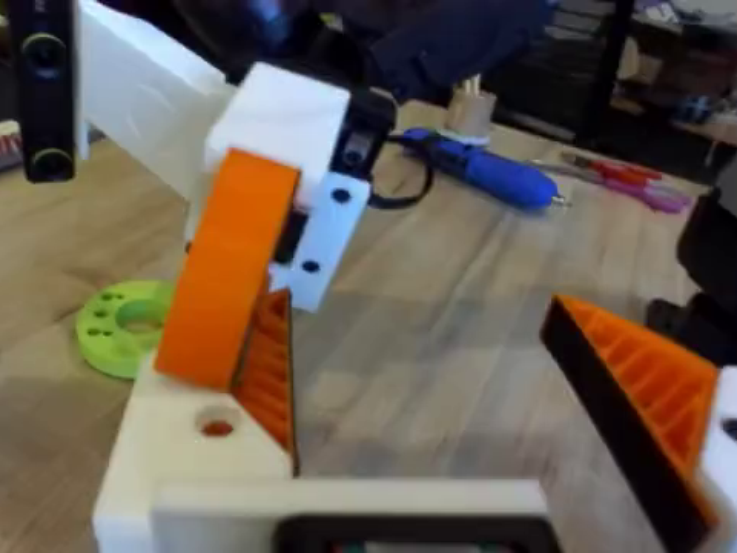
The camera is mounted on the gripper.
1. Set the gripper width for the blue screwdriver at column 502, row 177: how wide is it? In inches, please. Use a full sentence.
To grasp the blue screwdriver at column 502, row 177, the gripper must open about 1.7 inches.
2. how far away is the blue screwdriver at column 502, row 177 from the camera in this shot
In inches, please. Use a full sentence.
In camera coordinates, the blue screwdriver at column 502, row 177 has a depth of 25.6 inches.
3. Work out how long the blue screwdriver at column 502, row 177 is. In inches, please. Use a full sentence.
The real-world length of the blue screwdriver at column 502, row 177 comes to approximately 7.0 inches.
